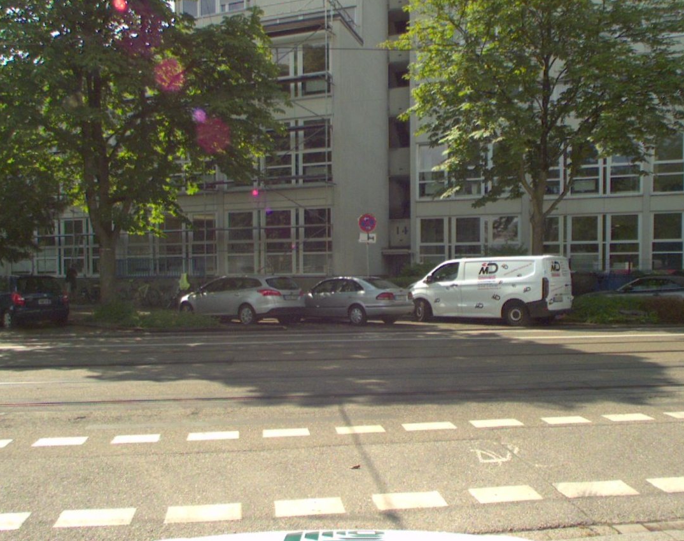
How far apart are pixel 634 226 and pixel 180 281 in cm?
2456

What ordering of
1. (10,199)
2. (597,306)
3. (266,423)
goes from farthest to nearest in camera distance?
(10,199), (597,306), (266,423)

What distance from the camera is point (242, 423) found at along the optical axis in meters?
6.26

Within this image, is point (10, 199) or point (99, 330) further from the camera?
point (10, 199)

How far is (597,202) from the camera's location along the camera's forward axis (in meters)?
30.7

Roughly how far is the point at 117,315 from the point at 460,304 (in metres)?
10.1

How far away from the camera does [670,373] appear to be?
29.1 ft

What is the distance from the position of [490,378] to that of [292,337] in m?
6.76

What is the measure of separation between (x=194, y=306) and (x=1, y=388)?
35.2 ft

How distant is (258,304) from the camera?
17.1m

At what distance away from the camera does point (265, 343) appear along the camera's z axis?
13095mm

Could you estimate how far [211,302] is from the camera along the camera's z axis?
1826 cm

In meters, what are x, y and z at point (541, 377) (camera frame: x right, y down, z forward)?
(2.76, 1.47, 8.60)

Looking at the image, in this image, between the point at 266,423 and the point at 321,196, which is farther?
the point at 321,196

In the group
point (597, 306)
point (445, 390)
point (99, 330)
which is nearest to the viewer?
point (445, 390)

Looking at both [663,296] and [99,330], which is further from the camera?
[663,296]

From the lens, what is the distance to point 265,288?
56.3 ft

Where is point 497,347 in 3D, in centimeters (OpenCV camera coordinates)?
(298, 149, 1193)

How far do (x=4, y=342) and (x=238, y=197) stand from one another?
14590 millimetres

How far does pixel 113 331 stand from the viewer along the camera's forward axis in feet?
52.2

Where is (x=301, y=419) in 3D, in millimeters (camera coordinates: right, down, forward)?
(-431, 1549, 6405)

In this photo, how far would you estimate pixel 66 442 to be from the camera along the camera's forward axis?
219 inches

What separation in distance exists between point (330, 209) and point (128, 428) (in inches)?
802
